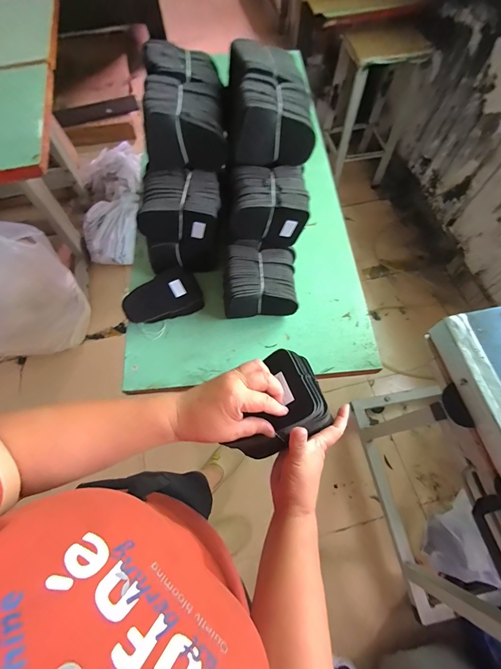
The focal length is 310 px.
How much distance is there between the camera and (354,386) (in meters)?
1.378

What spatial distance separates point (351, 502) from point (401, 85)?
6.062ft

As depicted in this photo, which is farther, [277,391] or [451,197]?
[451,197]

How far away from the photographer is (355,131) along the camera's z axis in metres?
1.713

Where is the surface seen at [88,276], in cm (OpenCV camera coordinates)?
(-83.6, -29.9, 160.4)

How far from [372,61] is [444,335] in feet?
4.161

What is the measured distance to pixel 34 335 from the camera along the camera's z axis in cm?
125.1

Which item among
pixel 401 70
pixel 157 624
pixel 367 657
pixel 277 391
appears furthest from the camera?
pixel 401 70

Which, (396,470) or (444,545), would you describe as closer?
(444,545)

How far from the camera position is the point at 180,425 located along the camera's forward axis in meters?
0.347

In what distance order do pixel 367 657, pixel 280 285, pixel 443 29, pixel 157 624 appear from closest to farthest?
1. pixel 157 624
2. pixel 280 285
3. pixel 367 657
4. pixel 443 29

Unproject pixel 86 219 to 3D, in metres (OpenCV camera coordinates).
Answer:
(-0.826, -0.580, 1.566)

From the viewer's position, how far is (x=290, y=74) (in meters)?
0.588

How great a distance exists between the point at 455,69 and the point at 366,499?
1.746 meters

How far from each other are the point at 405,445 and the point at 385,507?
0.258 meters

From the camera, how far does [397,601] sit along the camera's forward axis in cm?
104.3

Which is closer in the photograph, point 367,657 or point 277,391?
point 277,391

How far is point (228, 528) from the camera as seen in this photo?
114.3cm

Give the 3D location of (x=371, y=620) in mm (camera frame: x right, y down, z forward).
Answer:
(402, 950, 1032)

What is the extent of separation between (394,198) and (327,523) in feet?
5.329

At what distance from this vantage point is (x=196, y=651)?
0.674 ft

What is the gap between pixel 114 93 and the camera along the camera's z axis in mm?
2123

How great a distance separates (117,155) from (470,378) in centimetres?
181.4
